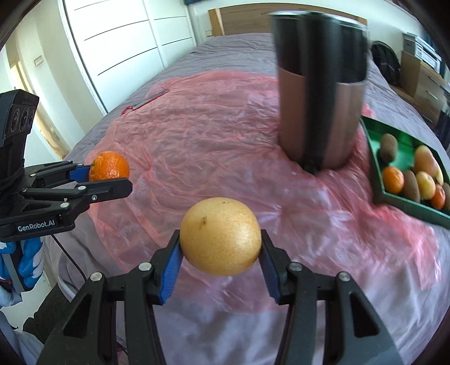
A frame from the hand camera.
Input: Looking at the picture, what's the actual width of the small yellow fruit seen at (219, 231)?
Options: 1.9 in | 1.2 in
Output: 1.9 in
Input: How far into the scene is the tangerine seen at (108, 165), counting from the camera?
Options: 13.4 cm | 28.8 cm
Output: 13.4 cm
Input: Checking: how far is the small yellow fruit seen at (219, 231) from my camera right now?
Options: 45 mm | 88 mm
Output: 88 mm
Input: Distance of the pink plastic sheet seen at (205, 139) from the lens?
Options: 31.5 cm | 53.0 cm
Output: 31.5 cm
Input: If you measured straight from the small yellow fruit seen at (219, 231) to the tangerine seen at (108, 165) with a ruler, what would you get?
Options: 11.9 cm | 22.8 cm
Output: 11.9 cm
